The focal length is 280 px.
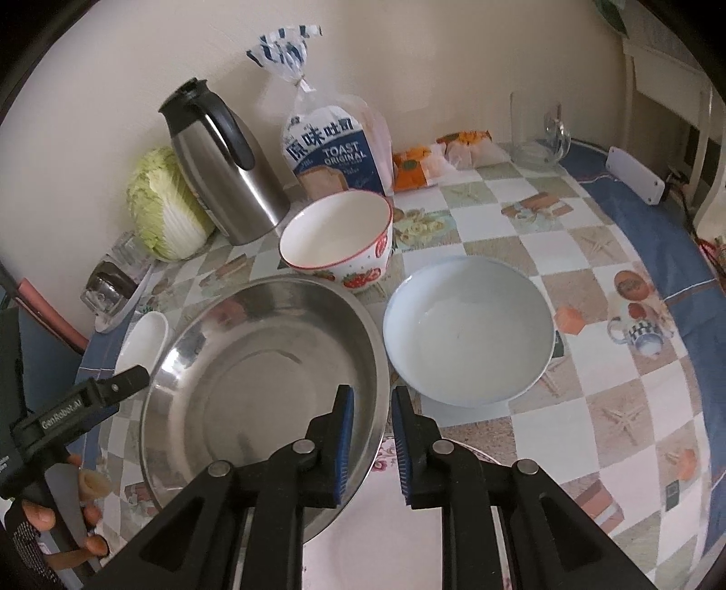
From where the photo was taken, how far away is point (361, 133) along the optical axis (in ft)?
0.920

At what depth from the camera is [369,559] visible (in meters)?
0.143

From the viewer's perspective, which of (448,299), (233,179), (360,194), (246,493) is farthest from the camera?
(233,179)

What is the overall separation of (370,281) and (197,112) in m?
0.335

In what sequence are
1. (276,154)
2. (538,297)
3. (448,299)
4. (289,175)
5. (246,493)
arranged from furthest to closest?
1. (289,175)
2. (276,154)
3. (448,299)
4. (538,297)
5. (246,493)

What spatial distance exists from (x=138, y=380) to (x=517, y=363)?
274 millimetres

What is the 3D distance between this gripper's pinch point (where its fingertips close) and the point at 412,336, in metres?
0.084

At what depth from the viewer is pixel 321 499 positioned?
0.064 metres

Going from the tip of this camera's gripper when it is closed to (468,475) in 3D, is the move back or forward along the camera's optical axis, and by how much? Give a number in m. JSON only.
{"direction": "back", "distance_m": 0.066}

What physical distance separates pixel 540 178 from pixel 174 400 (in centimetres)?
53.9

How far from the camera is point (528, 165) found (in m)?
0.336

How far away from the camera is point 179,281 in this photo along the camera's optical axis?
41.5 cm

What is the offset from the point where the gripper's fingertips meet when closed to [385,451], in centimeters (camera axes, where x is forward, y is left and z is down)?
(4.5, -1.0, 5.3)

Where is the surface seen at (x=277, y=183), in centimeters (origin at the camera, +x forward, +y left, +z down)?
(39.3, 14.5, -22.0)

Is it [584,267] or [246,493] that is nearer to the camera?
[246,493]

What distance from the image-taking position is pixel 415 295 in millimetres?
207

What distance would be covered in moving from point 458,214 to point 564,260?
0.138 m

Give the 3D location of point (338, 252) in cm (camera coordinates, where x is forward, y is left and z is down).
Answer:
(30.7, 3.3, -7.7)

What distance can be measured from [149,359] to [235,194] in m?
0.265

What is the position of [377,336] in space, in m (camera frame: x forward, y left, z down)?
(0.180, -0.006, 0.010)

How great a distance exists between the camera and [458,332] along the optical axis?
0.203 m

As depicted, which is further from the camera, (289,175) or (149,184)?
(289,175)

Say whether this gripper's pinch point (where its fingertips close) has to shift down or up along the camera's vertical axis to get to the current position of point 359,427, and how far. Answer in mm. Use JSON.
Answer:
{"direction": "down", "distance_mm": 31}

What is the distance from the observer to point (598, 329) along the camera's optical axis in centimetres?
18.8

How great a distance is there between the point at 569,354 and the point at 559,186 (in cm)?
27.0

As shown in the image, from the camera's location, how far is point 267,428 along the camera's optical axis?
0.641 ft
